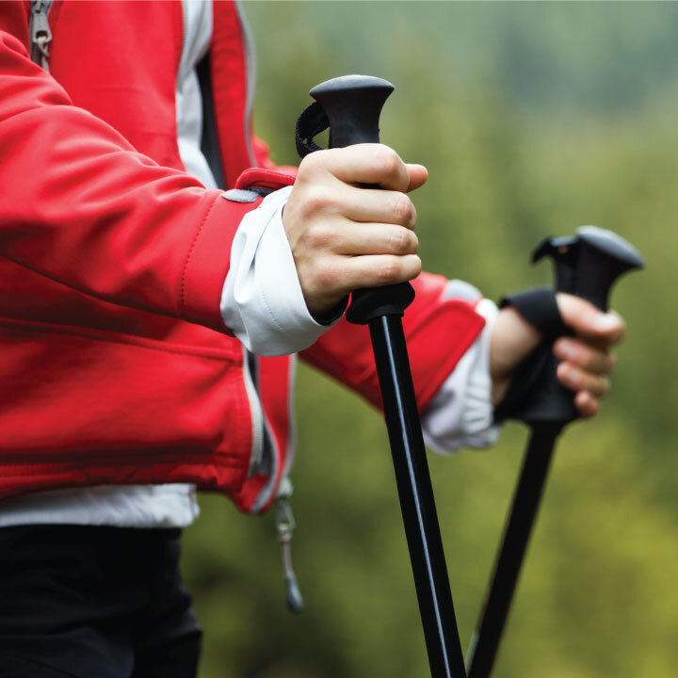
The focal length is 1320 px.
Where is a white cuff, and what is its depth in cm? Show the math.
Location: (267, 286)
Opposite edges: (262, 201), (275, 354)
Size in the image = √((275 - 262)² + (354 - 201)²) = 154 px
Actual size ≈ 7.9 cm
Distance from the camera = focal length × actual size / size in the image = 1320 × 7.9 / 154 = 67.7 cm
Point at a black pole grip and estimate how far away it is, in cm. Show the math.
Location: (350, 130)
Opposite edges: (348, 75), (379, 316)
Size in the image = √((379 - 348)² + (316 - 75)²) = 243 px
Actual size ≈ 12.8 cm
Distance from the camera = focal length × actual size / size in the image = 1320 × 12.8 / 243 = 69.5 cm
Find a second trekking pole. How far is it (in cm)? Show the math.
Location: (543, 407)
Opposite edges: (476, 674), (589, 226)
Size in the image = √((589 - 476)² + (674 - 226)²) = 462 px
Actual size ≈ 33.6 cm
Distance from the camera = focal length × actual size / size in the image = 1320 × 33.6 / 462 = 96.0 cm
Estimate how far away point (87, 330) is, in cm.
77.5
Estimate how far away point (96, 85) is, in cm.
79.4
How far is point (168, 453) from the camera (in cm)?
80.3
